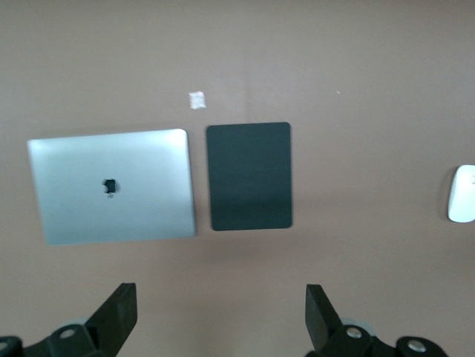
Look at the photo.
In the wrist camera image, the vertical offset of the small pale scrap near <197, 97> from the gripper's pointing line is nineteen centimetres up.
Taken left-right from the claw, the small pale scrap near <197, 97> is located seven centimetres to the left.
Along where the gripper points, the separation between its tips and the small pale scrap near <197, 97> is thirty-nine centimetres.
